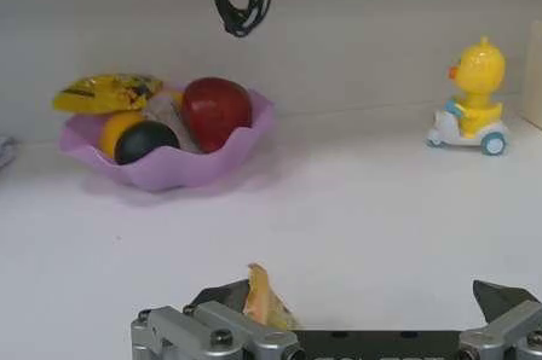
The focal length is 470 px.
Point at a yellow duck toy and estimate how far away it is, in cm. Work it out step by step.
Pixel: (470, 120)
Edge pixels: (466, 144), (483, 38)
Size in the image = sqrt((483 - 466)**2 + (144 - 38)**2) = 107 px
Actual size ~ 11.3 cm
Depth = focal length * actual size / size in the image = 470 * 11.3 / 107 = 49.6 cm
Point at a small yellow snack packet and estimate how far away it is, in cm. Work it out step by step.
Pixel: (122, 92)
Edge pixels: (106, 75), (109, 113)
Size in the image = sqrt((109 - 106)**2 + (113 - 75)**2) = 38 px
Actual size ~ 4.2 cm
Depth = focal length * actual size / size in the image = 470 * 4.2 / 38 = 51.9 cm
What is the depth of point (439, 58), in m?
0.667
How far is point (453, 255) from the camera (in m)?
0.364
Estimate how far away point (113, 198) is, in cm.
45.4
